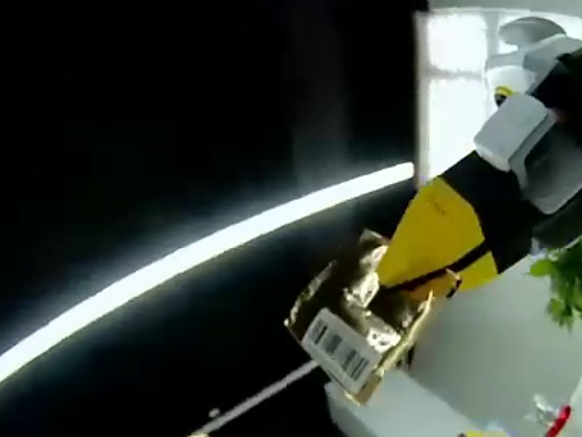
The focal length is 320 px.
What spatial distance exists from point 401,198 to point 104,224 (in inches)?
99.40

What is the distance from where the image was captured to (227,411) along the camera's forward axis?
2.31m

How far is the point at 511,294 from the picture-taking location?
2.15 m

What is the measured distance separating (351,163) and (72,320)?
7.436 feet

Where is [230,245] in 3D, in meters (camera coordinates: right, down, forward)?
(-0.349, 0.151, 1.850)

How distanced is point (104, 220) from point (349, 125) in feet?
6.19

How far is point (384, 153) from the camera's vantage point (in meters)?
2.72

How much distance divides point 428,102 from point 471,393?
301.7 centimetres

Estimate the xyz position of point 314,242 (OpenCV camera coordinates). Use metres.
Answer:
(0.194, 0.200, 2.650)

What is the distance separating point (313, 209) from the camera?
207.7cm

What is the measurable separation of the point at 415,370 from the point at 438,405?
4.073 feet

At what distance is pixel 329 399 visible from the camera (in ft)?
9.28

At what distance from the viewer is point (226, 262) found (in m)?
2.31

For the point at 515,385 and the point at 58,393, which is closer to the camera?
the point at 58,393

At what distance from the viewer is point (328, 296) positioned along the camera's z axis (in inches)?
5.81

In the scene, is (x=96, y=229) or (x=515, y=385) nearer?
(x=96, y=229)

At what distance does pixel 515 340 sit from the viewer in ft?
7.08

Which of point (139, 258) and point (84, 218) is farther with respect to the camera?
point (139, 258)

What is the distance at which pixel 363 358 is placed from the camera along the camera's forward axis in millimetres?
115

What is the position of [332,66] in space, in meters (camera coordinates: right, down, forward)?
(0.279, -1.179, 2.260)

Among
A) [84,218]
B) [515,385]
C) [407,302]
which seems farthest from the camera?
[515,385]

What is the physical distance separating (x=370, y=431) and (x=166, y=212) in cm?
245.4

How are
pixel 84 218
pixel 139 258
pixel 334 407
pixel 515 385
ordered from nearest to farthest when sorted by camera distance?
pixel 84 218 < pixel 139 258 < pixel 515 385 < pixel 334 407
